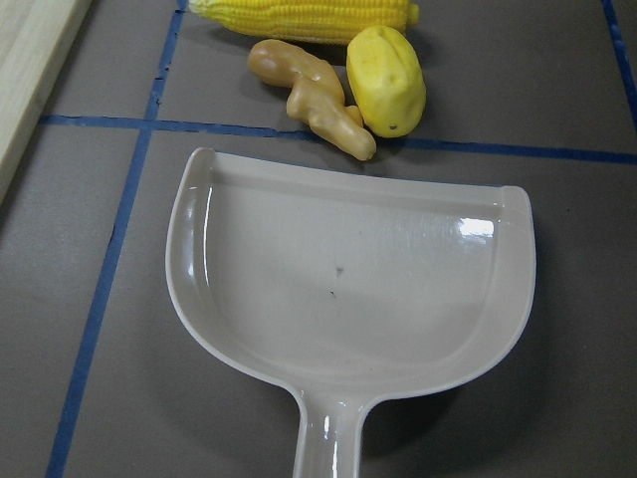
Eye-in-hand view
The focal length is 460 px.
**Judging from the image, how far is pixel (586, 259) from pixel (152, 117)?
A: 162 millimetres
B: 77 millimetres
C: 342 millimetres**
C

**How far from pixel (271, 370) is pixel (113, 454)?
A: 806 millimetres
B: 405 millimetres
C: 102 millimetres
D: 204 millimetres**
C

**How far is pixel (515, 269) from me, looking through this camera?
A: 860 millimetres
B: 308 millimetres
C: 1438 millimetres
D: 515 millimetres**
B

